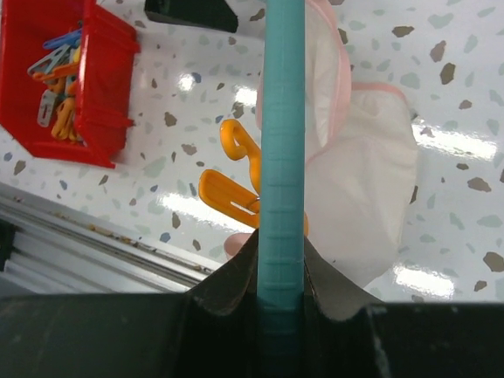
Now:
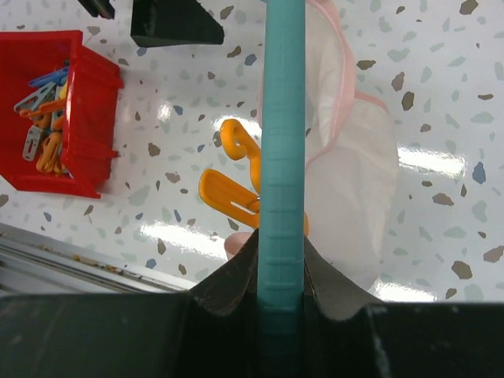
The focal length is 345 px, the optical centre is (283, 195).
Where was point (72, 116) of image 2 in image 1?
[86, 81]
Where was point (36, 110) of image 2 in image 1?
[49, 73]
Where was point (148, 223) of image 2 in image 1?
[162, 196]
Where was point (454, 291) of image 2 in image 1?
[484, 283]
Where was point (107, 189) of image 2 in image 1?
[121, 159]
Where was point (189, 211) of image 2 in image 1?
hidden
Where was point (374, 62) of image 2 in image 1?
[412, 28]
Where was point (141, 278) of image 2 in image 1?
[155, 251]
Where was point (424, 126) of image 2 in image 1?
[464, 102]
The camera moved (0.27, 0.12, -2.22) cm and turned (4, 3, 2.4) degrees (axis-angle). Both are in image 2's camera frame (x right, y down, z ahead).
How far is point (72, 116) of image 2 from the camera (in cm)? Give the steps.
In image 1: (86, 81)
Lens distortion: small
Corrected for the turn = (86, 81) rotated by (-4, -3, -2.4) degrees = (61, 113)
Shift in x = 61 - 72 = -11 px
Pixels from centre = 61 - 283 = -222 px
Depth = (focal length × move right - pixels from centre × move ahead) / shift = (345 × 0.27 - (-222) × (-2.22)) / (-11) = (93.15 - 492.84) / (-11) = -399.69 / (-11) = 36.3 cm
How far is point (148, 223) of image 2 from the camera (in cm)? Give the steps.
In image 1: (162, 196)
Lens distortion: small
Corrected for the turn = (162, 196) rotated by (-4, -3, -2.4) degrees = (142, 226)
Shift in x = 142 - 148 = -6 px, too small to triangulate
Depth by eye ≈ 42.3 cm
